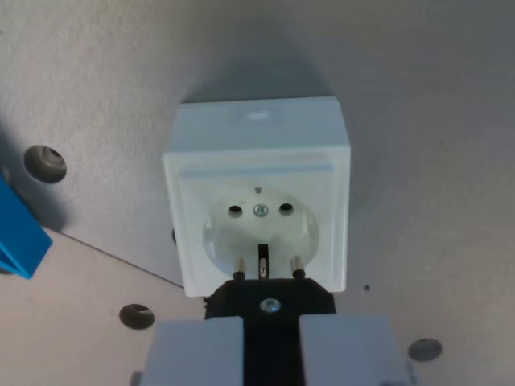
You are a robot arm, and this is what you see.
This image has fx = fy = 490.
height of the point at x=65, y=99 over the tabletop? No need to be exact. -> It's 0 mm up.
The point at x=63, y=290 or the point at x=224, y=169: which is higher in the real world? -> It's the point at x=224, y=169.
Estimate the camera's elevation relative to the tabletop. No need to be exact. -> The camera is at 185 mm.
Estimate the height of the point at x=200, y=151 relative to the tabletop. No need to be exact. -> Its height is 43 mm.
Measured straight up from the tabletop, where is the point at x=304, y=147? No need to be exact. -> Its height is 43 mm.
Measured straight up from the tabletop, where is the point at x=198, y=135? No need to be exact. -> It's 32 mm up.
